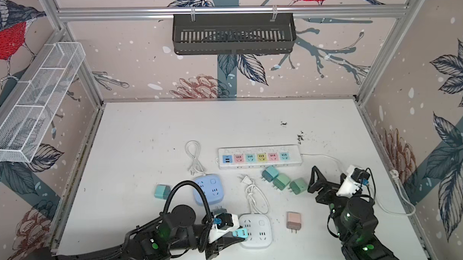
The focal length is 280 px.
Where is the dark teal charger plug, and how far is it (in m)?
(271, 172), 0.969 m
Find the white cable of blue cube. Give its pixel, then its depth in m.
(193, 147), 1.065 m
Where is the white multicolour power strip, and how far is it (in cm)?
(260, 157), 100.6 cm
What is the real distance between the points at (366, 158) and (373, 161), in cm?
2.7
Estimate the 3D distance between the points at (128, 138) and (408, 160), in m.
1.036
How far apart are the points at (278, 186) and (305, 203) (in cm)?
10.4
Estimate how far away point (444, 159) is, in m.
0.796
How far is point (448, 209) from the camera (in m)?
0.799
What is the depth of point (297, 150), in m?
1.029
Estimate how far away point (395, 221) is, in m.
0.882
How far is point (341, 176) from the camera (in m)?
0.826
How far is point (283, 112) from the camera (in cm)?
119.1
